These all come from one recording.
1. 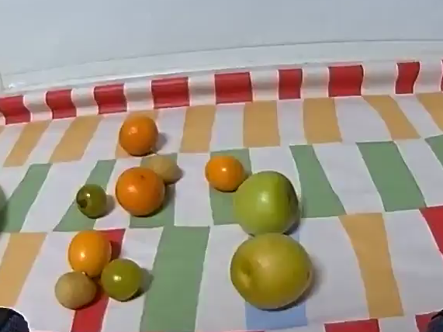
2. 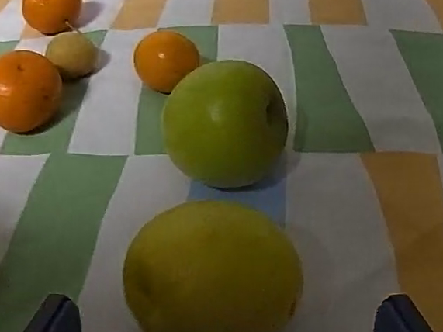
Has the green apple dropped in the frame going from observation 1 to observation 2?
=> no
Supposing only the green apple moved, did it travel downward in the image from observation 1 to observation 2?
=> no
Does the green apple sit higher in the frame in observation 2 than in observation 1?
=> yes
